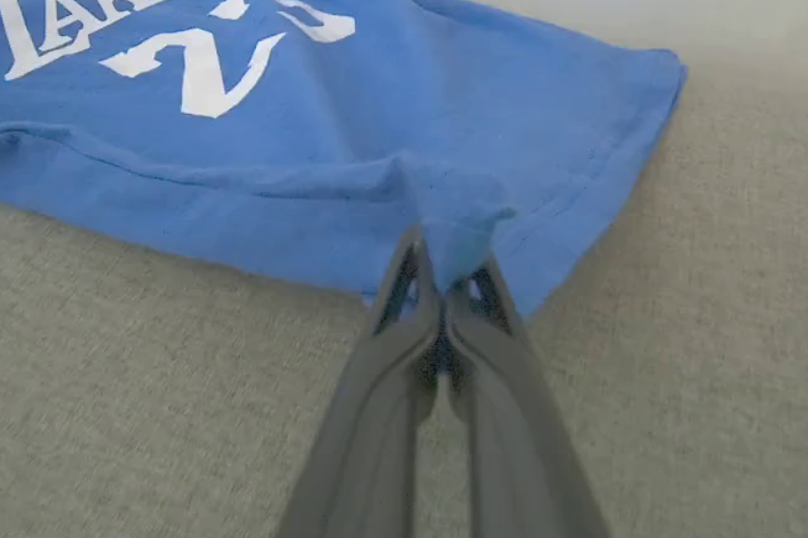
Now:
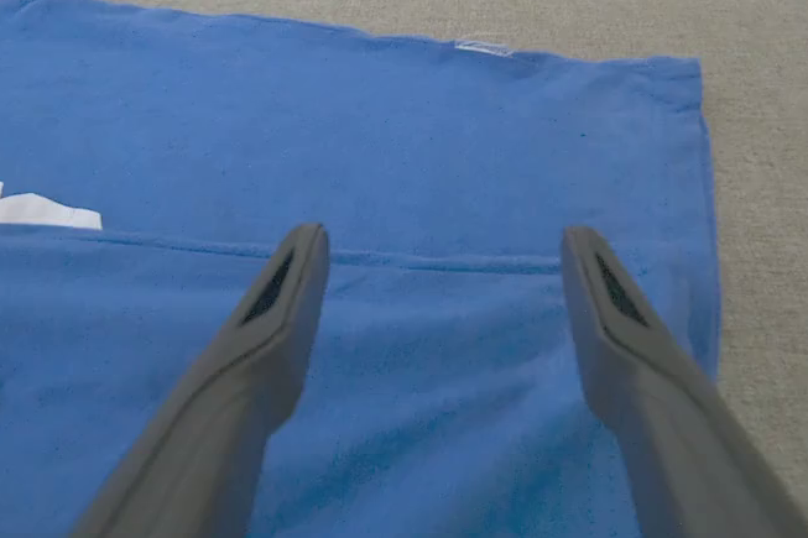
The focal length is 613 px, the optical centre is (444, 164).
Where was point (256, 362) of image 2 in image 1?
on the gripper
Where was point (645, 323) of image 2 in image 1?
on the gripper
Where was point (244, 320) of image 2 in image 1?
on the gripper
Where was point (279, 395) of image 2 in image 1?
on the gripper
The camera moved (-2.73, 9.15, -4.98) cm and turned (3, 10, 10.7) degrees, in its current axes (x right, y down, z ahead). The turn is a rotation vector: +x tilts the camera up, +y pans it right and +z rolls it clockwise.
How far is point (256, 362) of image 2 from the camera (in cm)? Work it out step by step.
Match in image 1: it moves with the camera, so can't triangulate
Depth: about 8.0 cm
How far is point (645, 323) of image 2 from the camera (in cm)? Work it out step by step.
Match in image 1: it moves with the camera, so can't triangulate
Depth: about 8.5 cm
